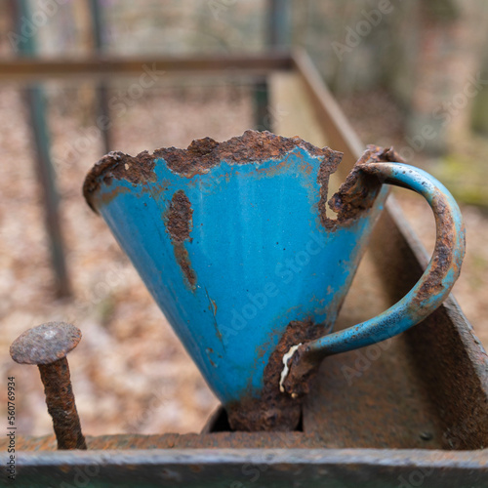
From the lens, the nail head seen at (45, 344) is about 258 mm away.
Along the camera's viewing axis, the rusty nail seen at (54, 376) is 264 mm out.
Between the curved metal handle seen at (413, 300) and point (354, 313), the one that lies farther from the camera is point (354, 313).
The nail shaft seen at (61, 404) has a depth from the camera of 270 mm.
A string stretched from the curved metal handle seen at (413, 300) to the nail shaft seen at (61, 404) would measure 128 mm.
